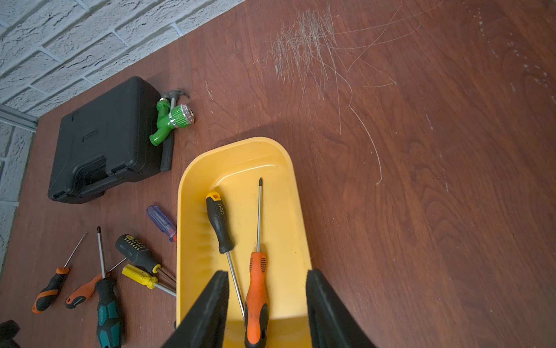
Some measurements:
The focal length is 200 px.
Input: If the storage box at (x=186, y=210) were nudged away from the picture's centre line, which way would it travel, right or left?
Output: Left.
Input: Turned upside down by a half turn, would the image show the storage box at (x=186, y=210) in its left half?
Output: No.
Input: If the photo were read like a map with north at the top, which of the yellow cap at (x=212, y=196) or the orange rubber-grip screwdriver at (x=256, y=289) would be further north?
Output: The yellow cap.
